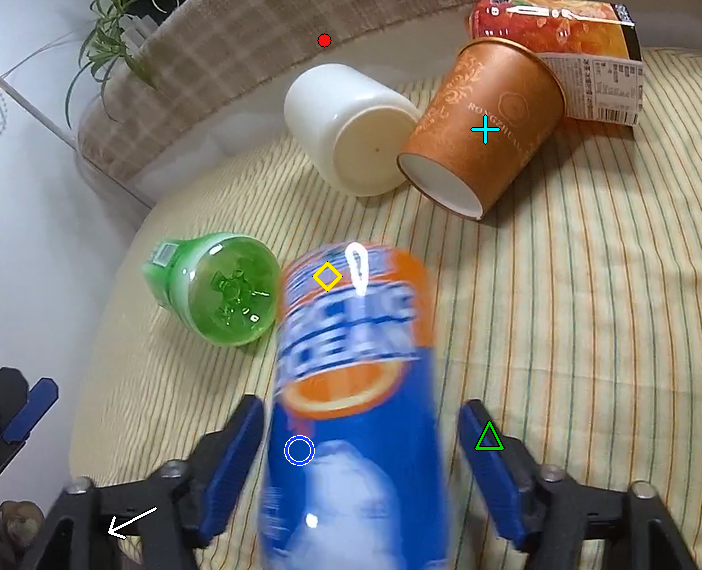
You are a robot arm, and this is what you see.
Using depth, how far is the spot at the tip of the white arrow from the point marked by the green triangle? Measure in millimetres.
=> approx 102 mm
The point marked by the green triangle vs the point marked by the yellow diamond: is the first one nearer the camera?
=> yes
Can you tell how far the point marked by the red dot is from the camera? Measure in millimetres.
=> 267 mm.
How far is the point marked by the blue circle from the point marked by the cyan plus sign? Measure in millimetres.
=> Best guess: 148 mm.
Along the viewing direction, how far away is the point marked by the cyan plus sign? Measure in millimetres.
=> 140 mm, roughly.
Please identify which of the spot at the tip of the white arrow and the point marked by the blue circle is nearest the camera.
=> The spot at the tip of the white arrow is closer.
